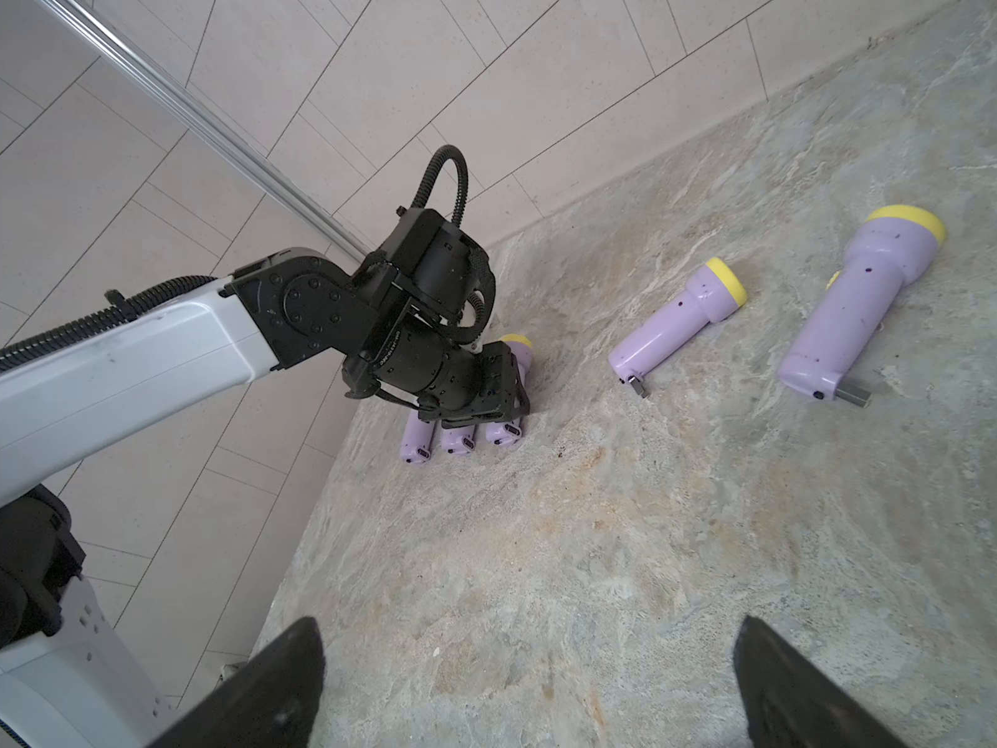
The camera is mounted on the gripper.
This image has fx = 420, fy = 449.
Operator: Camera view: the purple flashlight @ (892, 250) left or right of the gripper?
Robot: right
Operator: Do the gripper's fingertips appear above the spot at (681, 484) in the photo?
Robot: no
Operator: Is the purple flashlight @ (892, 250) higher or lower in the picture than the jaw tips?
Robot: higher
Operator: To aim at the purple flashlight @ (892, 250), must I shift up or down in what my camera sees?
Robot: up
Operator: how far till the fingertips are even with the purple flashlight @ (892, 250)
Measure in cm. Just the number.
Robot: 21.5
